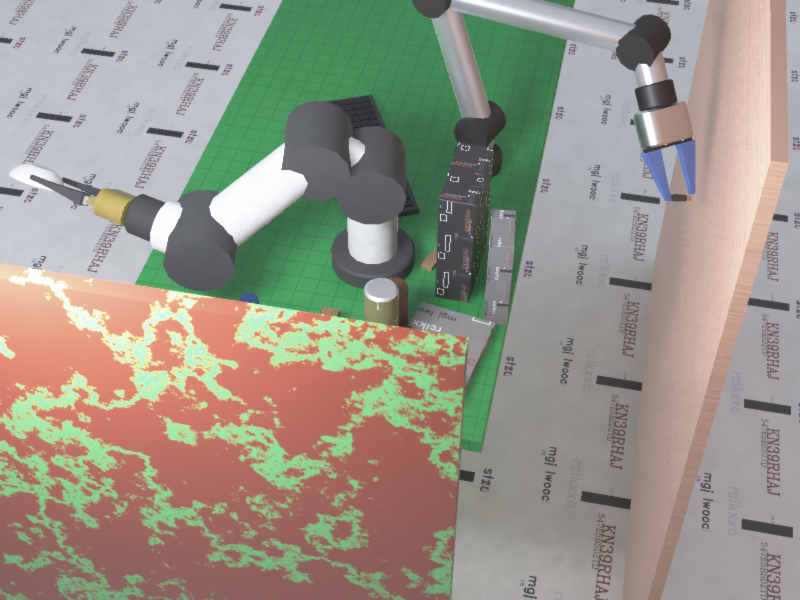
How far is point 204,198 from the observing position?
1.92 metres

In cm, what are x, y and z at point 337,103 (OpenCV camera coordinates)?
(-12.3, -38.6, 241.8)

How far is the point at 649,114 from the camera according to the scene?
6.729 ft

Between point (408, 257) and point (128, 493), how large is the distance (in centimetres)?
75.4

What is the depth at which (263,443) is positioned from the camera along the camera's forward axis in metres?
1.35

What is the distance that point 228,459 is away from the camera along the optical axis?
54.71 inches

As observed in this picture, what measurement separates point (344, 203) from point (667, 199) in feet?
1.83

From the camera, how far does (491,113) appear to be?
222.2 centimetres

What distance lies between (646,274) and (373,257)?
145.0cm

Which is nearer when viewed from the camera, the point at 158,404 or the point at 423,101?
the point at 158,404

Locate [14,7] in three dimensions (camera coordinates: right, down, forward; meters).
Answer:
(-1.327, -1.007, 4.238)

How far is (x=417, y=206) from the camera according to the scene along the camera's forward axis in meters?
2.21

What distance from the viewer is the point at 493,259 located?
1.92 meters

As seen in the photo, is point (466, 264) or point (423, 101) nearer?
point (466, 264)

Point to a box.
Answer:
[499, 266]

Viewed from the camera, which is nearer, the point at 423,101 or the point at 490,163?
the point at 490,163

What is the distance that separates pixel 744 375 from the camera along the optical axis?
307.0cm

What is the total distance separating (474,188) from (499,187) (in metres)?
0.34
